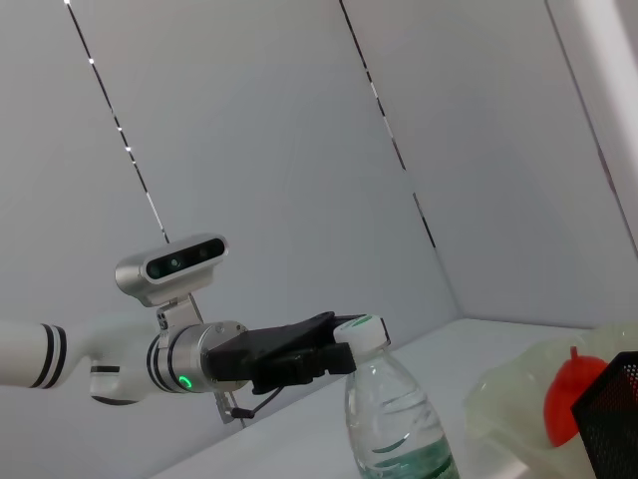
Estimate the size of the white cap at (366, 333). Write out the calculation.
Real size: about 3.0 cm
Endpoints: (342, 343), (384, 326)
Apparent size = sqrt((384 - 342)^2 + (343 - 326)^2) = 45 px
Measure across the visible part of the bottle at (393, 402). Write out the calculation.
Real size: about 5.5 cm
Endpoints: (346, 420), (424, 392)
Apparent size = sqrt((424 - 346)^2 + (420 - 392)^2) = 83 px
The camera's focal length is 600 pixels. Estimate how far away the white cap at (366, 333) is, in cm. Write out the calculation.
Distance = focal length * real size / apparent size = 600 * 3.0 / 45 = 40.0 cm
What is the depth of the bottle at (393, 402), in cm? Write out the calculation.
Distance = focal length * real size / apparent size = 600 * 5.5 / 83 = 39.8 cm
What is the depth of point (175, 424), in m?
0.89
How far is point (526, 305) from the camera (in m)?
0.87
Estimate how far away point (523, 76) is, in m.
0.71
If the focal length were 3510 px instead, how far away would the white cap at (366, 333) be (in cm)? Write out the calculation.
Distance = focal length * real size / apparent size = 3510 * 3.0 / 45 = 234.0 cm
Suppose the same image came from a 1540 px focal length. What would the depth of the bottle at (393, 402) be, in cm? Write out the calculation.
Distance = focal length * real size / apparent size = 1540 * 5.5 / 83 = 102.0 cm
